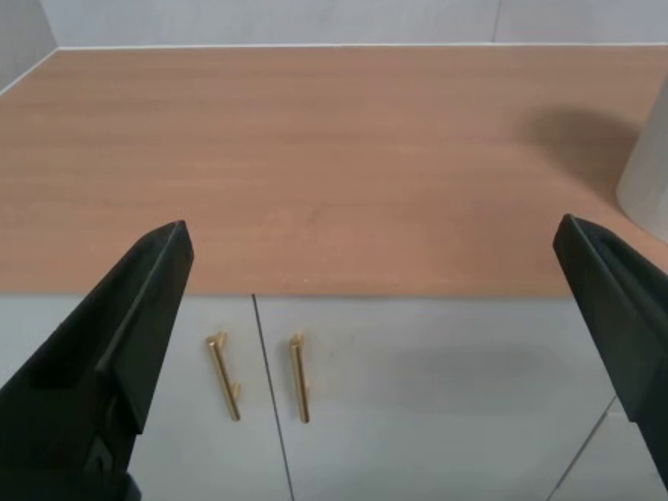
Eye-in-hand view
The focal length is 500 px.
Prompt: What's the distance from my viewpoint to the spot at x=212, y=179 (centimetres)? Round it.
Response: about 56 cm

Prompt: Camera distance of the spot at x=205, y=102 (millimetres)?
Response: about 722 mm

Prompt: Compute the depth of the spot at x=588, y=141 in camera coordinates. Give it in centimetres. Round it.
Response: about 62 cm

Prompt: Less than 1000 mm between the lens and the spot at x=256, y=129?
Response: yes

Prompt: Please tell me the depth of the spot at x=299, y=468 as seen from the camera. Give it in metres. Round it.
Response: about 0.74 m

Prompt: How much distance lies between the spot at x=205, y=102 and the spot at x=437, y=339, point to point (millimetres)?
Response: about 477 mm

